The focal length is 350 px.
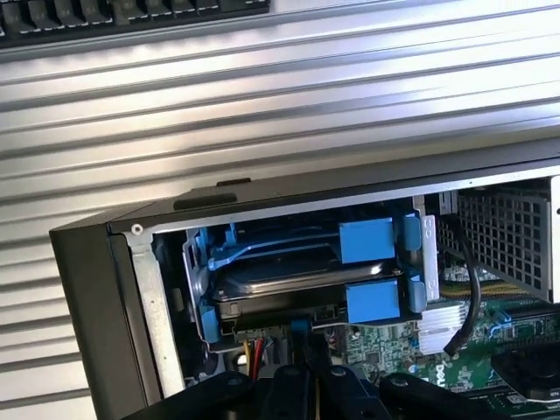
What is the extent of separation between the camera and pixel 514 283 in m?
0.19

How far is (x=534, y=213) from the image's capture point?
0.557ft

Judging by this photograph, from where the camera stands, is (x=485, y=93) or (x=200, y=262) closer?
(x=200, y=262)

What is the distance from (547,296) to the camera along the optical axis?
0.17m

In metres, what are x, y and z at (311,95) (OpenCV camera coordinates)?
(0.029, -0.108, 0.314)

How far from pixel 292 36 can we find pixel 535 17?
22.2cm

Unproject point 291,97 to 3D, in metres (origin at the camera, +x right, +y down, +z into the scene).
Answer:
(0.011, -0.106, 0.314)

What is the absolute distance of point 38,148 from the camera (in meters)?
0.31

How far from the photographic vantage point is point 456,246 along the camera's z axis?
256 millimetres

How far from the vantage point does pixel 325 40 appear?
0.31m

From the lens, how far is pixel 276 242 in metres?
0.19

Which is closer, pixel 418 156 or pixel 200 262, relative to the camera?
pixel 200 262

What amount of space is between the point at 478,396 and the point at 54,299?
42.7 cm

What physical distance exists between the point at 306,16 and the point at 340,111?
0.09 metres

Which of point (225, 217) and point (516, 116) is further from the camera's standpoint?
point (516, 116)

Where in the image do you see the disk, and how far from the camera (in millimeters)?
[280,284], 179 millimeters

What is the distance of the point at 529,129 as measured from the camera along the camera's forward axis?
0.33 m

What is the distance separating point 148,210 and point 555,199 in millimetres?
195
